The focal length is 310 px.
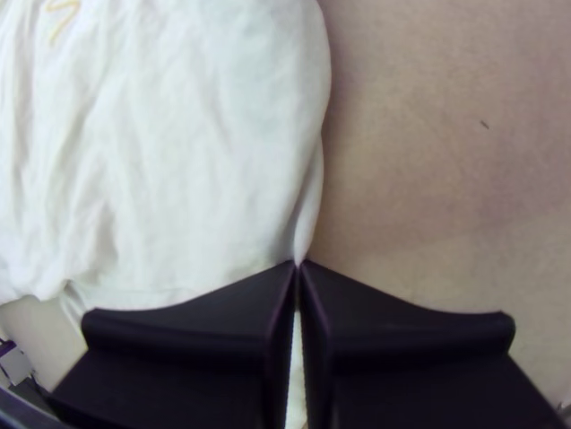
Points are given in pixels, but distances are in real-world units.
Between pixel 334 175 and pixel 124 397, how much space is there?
95 mm

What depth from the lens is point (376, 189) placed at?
10.6cm

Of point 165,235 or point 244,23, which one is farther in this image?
point 165,235

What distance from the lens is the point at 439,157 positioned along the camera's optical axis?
9.6 cm

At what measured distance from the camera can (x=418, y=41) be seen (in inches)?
3.37

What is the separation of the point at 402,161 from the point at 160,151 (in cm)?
10.0

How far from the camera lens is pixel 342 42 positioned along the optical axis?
3.67 inches

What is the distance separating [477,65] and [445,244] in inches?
2.63

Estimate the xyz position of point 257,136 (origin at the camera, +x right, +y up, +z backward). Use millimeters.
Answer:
(-10, 27, -105)

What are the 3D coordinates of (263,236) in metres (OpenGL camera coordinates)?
(-0.008, -0.008, -0.115)

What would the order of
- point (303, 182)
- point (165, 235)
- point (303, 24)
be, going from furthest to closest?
point (165, 235) > point (303, 182) > point (303, 24)

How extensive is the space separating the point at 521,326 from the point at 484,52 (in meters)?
0.119

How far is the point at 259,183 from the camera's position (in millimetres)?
110

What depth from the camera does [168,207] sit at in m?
0.133

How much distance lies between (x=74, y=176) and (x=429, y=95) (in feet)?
0.596

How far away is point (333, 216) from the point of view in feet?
0.372

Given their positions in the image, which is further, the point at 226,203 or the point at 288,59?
the point at 226,203

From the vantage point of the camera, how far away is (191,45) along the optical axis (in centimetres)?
10.6

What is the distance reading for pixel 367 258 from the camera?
115mm

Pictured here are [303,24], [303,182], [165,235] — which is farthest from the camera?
[165,235]

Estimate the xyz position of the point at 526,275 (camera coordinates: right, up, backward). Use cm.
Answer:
(10.0, -2.8, -9.8)

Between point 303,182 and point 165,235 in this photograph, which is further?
point 165,235

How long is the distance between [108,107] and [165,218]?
0.211 ft
